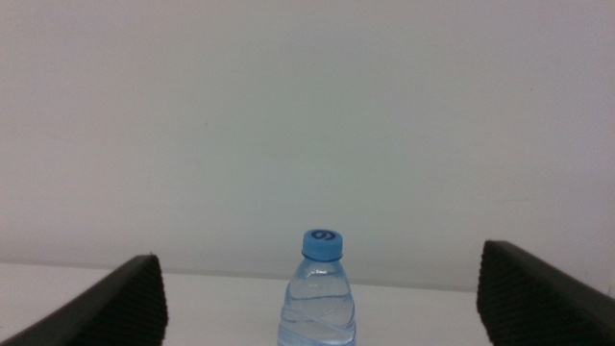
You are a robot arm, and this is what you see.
Are my fingertips within 500 mm of the bottle seen at (317, 316)?
Yes
